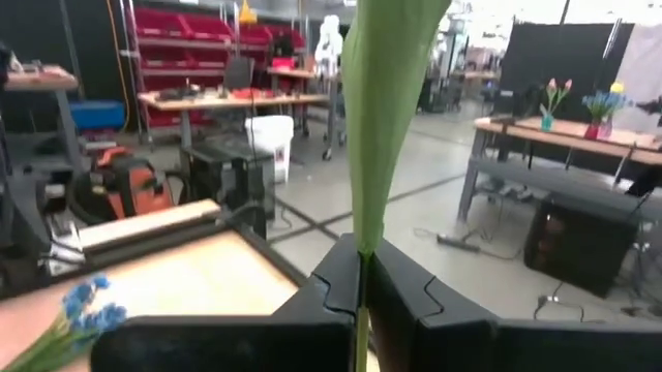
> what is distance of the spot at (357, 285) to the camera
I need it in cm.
Approximately 7.0 centimeters.
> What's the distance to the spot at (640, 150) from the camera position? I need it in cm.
Approximately 187.4 centimeters.
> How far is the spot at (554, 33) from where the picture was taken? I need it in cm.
Approximately 303.2 centimeters.
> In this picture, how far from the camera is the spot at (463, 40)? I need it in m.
Approximately 5.118 meters.
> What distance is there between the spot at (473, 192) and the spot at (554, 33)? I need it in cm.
Approximately 172.0 centimeters.
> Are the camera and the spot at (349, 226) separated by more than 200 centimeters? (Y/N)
Y.
